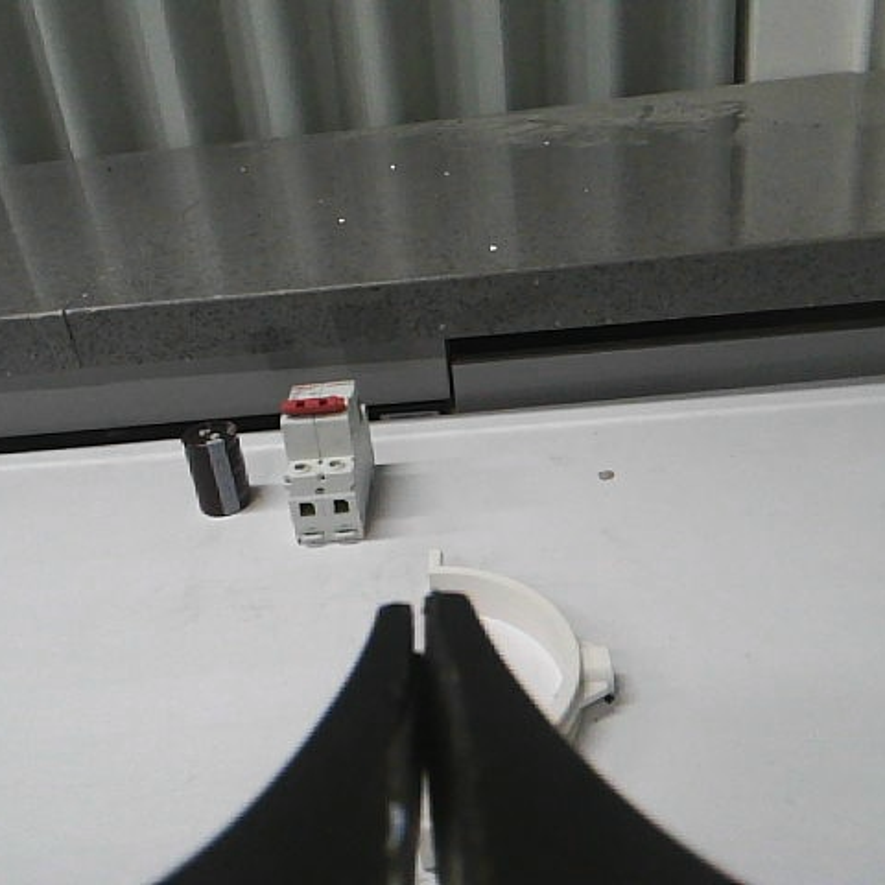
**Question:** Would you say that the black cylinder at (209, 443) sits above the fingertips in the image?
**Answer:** Yes

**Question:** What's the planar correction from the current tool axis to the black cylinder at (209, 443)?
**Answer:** Left by 11.7cm / down by 11.4cm

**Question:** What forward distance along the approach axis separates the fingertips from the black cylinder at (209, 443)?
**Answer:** About 35.9cm

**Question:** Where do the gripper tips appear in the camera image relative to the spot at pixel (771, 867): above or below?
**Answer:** Above

